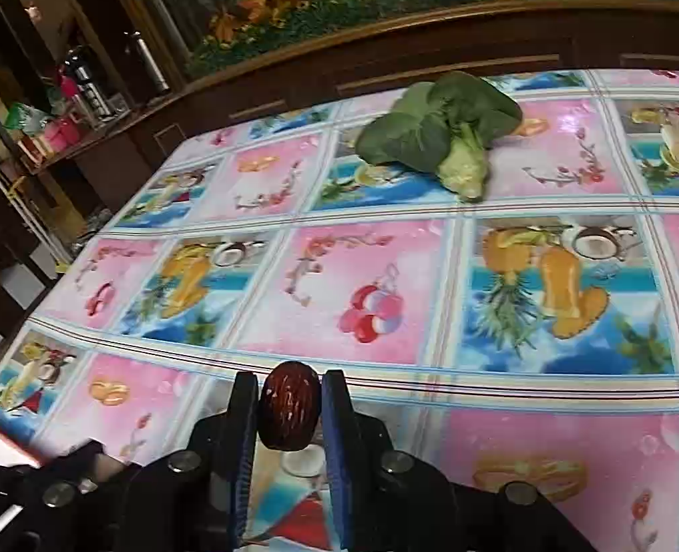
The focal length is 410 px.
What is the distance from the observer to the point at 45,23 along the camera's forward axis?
141.5 cm

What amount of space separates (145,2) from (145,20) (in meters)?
0.074

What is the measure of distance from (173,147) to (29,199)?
1.085 m

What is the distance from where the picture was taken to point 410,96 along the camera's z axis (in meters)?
0.327

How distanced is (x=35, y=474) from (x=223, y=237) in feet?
0.903

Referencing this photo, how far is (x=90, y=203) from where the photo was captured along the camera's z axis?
191.1 centimetres

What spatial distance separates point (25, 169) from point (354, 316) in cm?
224.2

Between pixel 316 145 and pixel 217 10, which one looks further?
pixel 217 10

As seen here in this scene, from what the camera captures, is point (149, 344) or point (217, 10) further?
point (217, 10)

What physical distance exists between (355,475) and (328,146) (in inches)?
15.43

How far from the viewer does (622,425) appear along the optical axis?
5.94 inches

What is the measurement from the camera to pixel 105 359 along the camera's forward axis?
0.304m

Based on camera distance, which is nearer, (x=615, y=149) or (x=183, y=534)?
(x=183, y=534)

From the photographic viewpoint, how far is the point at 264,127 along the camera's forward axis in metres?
0.509

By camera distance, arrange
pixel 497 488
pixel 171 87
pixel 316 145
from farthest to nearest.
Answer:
pixel 171 87 → pixel 316 145 → pixel 497 488

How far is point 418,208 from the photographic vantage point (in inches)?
12.43

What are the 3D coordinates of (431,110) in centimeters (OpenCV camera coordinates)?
(7.5, -12.9, 30.1)

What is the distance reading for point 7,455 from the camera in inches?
9.41

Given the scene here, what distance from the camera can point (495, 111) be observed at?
0.291m

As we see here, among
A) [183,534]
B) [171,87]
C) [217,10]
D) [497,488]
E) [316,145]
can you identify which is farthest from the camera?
[171,87]

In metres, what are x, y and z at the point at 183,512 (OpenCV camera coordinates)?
(-0.028, 0.045, 0.065)

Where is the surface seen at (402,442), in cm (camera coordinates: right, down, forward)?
(3.2, 8.0, 18.7)

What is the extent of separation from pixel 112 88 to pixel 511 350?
185.2cm
